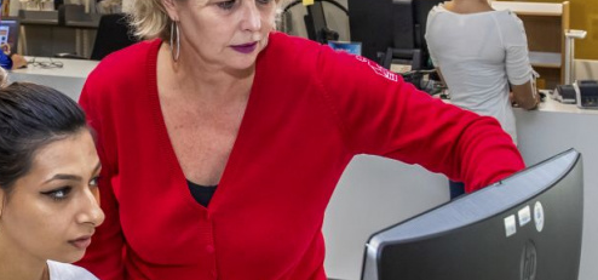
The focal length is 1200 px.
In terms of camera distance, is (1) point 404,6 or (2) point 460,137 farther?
(1) point 404,6

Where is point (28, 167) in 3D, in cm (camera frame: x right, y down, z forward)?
(-36, 4, 158)

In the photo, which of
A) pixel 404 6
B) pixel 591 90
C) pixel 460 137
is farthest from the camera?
pixel 404 6

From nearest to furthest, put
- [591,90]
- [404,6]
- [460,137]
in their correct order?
[460,137], [591,90], [404,6]

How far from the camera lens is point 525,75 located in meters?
3.97

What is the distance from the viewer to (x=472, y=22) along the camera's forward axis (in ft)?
13.0

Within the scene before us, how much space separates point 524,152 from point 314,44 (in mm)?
2600

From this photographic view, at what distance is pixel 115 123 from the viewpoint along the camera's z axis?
1.69 metres

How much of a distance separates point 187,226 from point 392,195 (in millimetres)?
2715

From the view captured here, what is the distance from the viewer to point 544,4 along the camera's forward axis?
6.63m

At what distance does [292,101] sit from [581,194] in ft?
1.97

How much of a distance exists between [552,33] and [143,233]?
516 centimetres

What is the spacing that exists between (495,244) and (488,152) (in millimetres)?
549

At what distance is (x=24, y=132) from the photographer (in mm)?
1585

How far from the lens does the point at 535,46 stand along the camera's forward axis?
6.58m

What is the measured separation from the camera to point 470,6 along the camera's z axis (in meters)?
4.00

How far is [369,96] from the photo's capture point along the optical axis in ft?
5.38

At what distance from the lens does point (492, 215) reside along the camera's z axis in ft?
2.94

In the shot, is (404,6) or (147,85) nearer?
(147,85)

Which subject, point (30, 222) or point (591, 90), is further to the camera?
point (591, 90)

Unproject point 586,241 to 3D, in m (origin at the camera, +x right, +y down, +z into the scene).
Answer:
(0.95, 0.34, 4.08)

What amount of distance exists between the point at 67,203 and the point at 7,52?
12.5ft

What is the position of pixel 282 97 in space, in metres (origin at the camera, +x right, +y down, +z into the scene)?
(-0.02, -0.06, 1.65)
